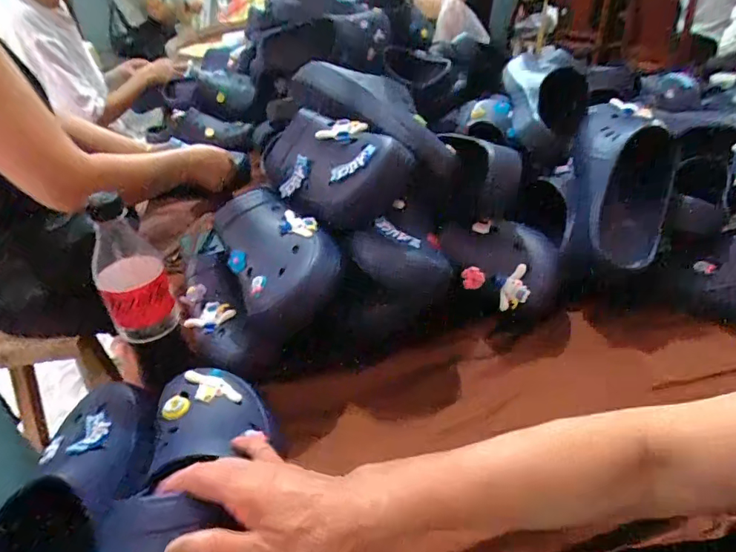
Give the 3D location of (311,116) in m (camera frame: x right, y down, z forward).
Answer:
(-0.069, -0.198, 0.587)

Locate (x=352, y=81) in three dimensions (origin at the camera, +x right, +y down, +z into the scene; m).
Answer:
(-0.019, -0.237, 0.579)

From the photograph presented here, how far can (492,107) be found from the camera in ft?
2.635

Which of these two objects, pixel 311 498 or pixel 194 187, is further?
pixel 194 187

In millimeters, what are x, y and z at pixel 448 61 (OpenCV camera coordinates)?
(185, -492, 1093)

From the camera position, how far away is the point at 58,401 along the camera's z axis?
1422 millimetres

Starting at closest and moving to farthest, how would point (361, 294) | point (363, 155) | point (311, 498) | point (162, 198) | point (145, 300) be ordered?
1. point (311, 498)
2. point (145, 300)
3. point (363, 155)
4. point (361, 294)
5. point (162, 198)

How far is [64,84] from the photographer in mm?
1275

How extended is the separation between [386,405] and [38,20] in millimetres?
1397

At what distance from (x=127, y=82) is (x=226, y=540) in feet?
5.290

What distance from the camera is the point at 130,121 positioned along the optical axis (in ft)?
5.250

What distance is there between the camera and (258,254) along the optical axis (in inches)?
21.06

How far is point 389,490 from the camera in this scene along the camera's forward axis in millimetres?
317

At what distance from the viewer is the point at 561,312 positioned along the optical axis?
1.967ft

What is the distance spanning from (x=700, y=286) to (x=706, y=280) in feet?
0.037

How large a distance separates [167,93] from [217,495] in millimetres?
1327

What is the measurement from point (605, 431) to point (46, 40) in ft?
5.037

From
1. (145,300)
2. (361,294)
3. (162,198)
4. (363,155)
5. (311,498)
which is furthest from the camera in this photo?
(162,198)

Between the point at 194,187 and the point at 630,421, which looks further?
the point at 194,187

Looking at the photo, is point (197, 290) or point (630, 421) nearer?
point (630, 421)

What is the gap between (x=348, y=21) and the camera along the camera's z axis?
1063mm

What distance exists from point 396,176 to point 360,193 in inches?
1.95

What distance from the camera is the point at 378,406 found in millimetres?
528
